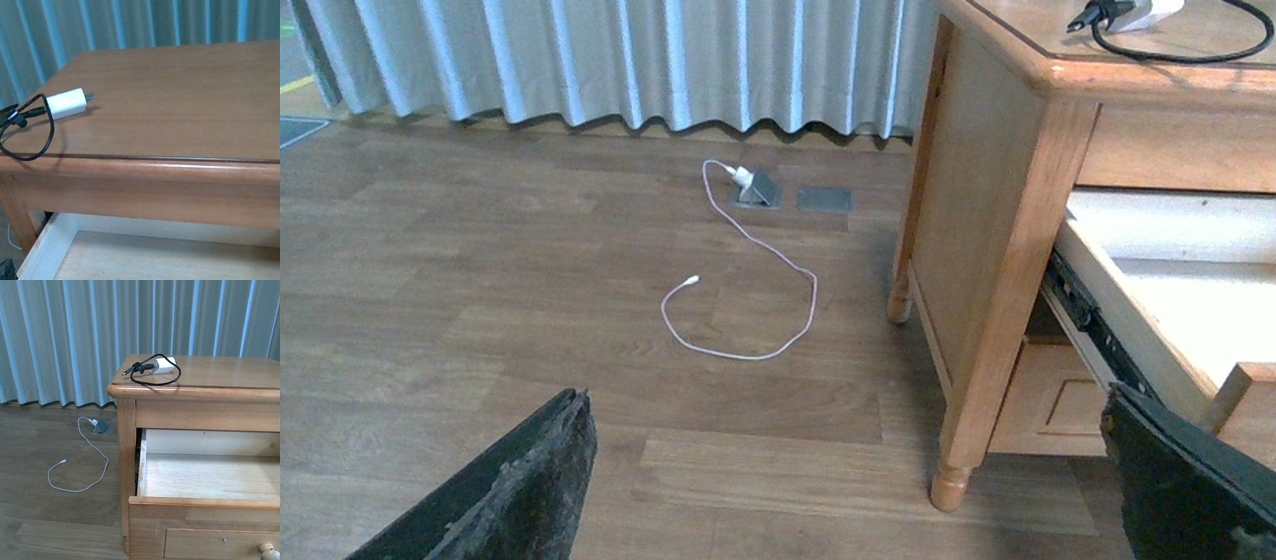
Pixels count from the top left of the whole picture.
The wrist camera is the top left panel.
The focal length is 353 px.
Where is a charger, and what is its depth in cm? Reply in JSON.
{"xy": [68, 103], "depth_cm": 44.1}
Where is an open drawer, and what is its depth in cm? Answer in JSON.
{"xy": [46, 265], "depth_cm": 48.2}
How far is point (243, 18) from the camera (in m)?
1.25
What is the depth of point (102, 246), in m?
0.54
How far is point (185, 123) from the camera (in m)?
0.41
